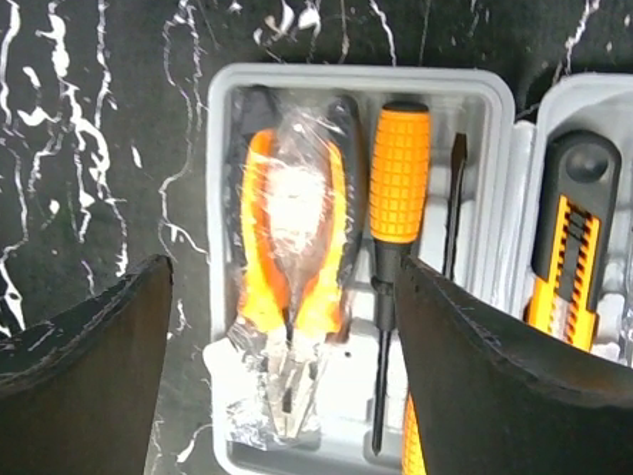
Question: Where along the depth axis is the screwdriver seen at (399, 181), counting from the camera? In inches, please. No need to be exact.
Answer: Around 9 in.

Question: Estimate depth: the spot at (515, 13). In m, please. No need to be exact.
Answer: 0.22 m from the camera.

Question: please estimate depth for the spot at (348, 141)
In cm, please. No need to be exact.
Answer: The camera is 22 cm from the spot at (348, 141).

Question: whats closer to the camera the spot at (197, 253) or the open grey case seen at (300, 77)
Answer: The open grey case seen at (300, 77) is closer to the camera.

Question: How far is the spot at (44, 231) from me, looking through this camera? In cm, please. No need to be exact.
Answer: Maybe 30 cm.

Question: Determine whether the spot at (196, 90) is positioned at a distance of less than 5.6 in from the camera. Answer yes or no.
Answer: no

